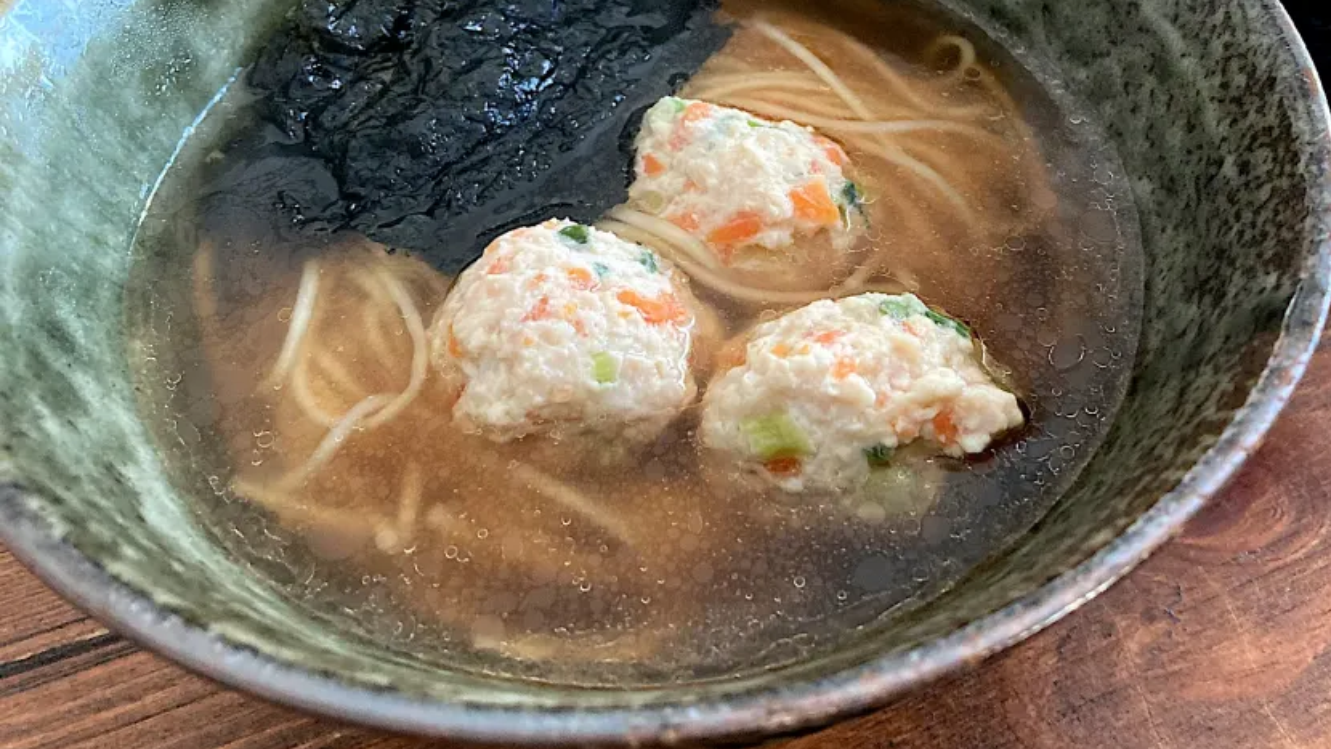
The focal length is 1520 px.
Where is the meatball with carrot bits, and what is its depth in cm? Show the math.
Position in the image: (852, 393)
Opposite edges: (701, 416), (987, 374)
Apparent size = sqrt((987 - 701)^2 + (416 - 374)^2) = 289 px
Real size ≈ 3.8 cm
Depth = focal length * real size / apparent size = 1520 * 3.8 / 289 = 20.0 cm
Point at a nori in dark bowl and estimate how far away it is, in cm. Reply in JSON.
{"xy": [453, 74], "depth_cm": 24.6}
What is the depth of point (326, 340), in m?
0.220
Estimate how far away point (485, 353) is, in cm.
20.8
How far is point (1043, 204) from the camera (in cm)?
23.6
